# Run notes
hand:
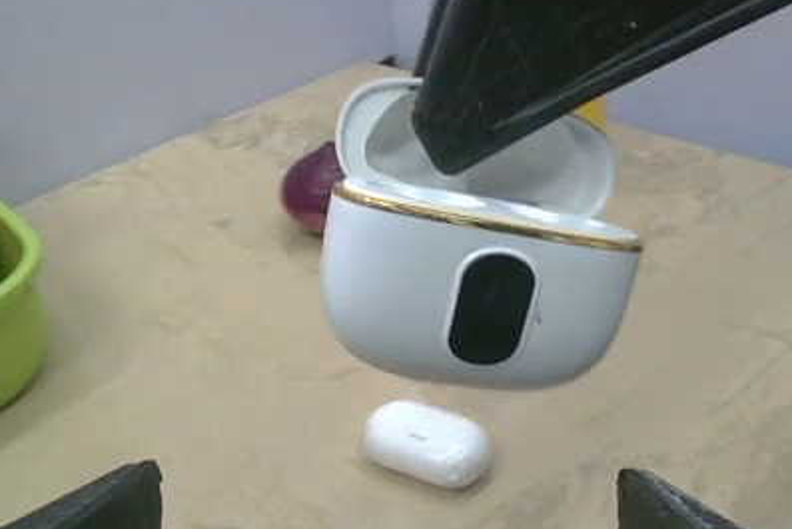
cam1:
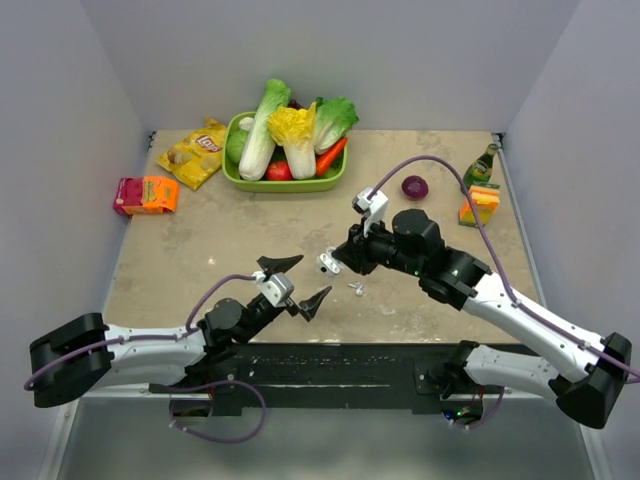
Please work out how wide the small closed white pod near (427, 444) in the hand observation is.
3.8 cm
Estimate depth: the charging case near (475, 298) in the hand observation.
12.2 cm
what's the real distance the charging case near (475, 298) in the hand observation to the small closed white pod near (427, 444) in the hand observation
26.5 cm
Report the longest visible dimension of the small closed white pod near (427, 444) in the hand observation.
6.6 cm
